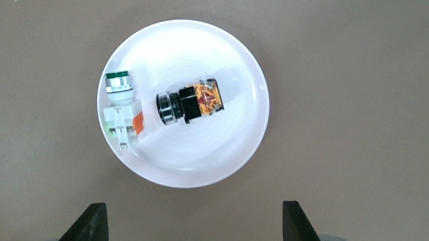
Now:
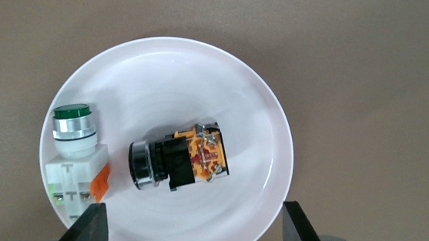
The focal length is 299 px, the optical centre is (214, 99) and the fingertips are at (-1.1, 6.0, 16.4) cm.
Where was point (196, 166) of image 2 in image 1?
[201, 105]
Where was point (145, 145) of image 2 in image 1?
[167, 95]
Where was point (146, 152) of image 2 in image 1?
[168, 99]
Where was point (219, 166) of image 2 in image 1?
[217, 104]
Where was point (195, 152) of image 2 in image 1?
[200, 95]
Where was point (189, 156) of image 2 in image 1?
[196, 98]
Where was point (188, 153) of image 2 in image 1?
[195, 96]
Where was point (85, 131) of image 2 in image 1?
[126, 86]
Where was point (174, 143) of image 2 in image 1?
[186, 91]
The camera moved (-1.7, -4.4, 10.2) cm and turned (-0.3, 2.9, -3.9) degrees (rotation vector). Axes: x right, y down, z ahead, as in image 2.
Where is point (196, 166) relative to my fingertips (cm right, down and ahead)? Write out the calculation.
Same point in image 1: (201, 105)
Lens distortion: small
Without the rotation = (201, 105) rotated by (0.3, -2.9, 3.9) degrees = (185, 102)
Parallax in y = 102 - 166 = -64 px
Pixels from centre = 102 - 99 = 3 px
Depth = (focal length · move down - pixels from centre · move ahead) / parallax = (299 · (-4.4) - 3 · 10.2) / (-64) = (-1315.6 - 30.6) / (-64) = -1346.2 / (-64) = 21.0 cm
Right of the camera = (x - centre x) · depth / focal length = (196 - 214) · 21.0 / 299 = -1.3 cm
Down from the camera = (y - centre y) · depth / focal length = (166 - 99) · 21.0 / 299 = 4.7 cm
From the fingertips = (right, down, depth) - fingertips = (-1.3, 4.7, 21.0) - (-1.1, 6.0, 16.4) = (-0.2, -1.3, 4.6) cm
Between the fingers? no
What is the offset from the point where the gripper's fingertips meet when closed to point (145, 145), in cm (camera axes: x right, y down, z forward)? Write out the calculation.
Same point in image 1: (167, 95)
Lens distortion: small
Without the rotation = (167, 95) rotated by (0.3, -2.9, 3.9) degrees = (152, 90)
Parallax in y = 90 - 145 = -55 px
Pixels from centre = 90 - 99 = -9 px
Depth = (focal length · move down - pixels from centre · move ahead) / parallax = (299 · (-4.4) - (-9) · 10.2) / (-55) = (-1315.6 - (-91.8)) / (-55) = -1223.8 / (-55) = 22.3 cm
Right of the camera = (x - centre x) · depth / focal length = (145 - 214) · 22.3 / 299 = -5.1 cm
Down from the camera = (y - centre y) · depth / focal length = (145 - 99) · 22.3 / 299 = 3.4 cm
From the fingertips = (right, down, depth) - fingertips = (-5.1, 3.4, 22.3) - (-1.1, 6.0, 16.4) = (-4.0, -2.6, 5.9) cm
Between the fingers? no
